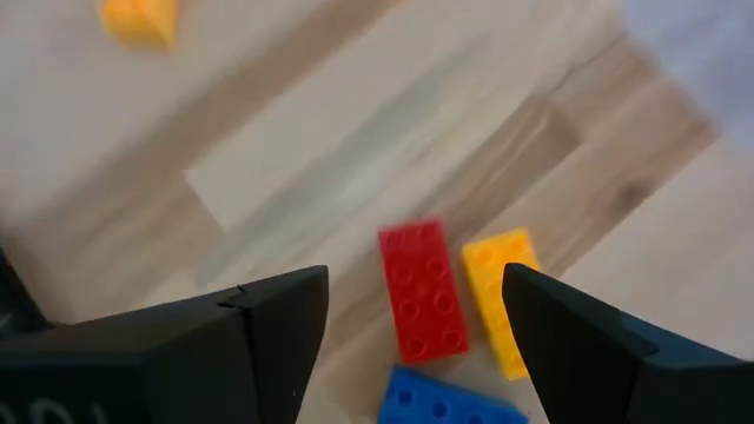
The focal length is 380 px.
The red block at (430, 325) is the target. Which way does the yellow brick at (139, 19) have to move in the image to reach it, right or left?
right
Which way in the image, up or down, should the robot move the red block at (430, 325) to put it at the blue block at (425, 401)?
down
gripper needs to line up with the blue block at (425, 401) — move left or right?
right
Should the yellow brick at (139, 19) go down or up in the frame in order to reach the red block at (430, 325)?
down
